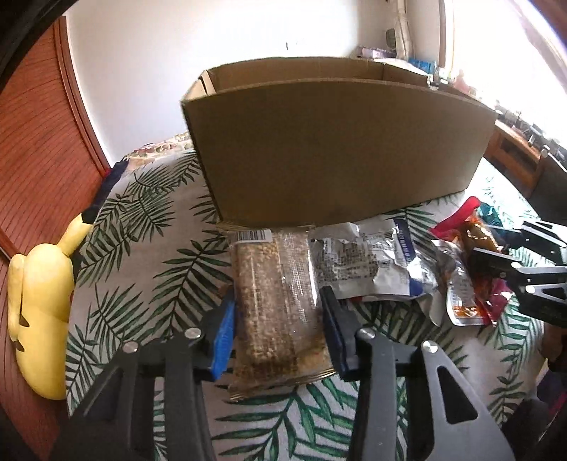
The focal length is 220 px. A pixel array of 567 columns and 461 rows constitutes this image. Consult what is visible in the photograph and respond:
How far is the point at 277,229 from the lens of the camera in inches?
5.00

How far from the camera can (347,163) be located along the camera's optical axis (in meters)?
0.13

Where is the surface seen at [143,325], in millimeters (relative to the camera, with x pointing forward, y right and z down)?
(134, -108, 70)

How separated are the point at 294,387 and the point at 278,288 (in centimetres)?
6.4

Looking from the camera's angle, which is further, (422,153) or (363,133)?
(422,153)

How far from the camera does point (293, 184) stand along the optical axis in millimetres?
134

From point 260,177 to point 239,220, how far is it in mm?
36

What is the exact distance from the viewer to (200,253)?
177mm

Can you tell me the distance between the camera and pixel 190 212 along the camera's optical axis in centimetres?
21.2

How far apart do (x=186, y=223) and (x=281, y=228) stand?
0.394 feet

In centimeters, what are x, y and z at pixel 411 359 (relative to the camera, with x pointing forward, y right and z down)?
(6.3, 5.1, 4.8)

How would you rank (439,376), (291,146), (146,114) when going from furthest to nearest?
(146,114) > (291,146) > (439,376)

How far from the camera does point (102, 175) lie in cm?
78.4

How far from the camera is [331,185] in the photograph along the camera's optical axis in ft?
0.47

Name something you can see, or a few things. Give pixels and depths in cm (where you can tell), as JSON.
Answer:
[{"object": "yellow plush toy", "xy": [42, 312]}, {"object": "palm-leaf bedspread", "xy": [149, 248], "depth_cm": 18.4}, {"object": "open cardboard box", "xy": [337, 149], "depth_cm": 12.0}]

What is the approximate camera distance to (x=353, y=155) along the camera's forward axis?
127mm

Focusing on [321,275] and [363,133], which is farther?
[321,275]

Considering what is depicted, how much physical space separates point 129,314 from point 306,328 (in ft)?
0.47
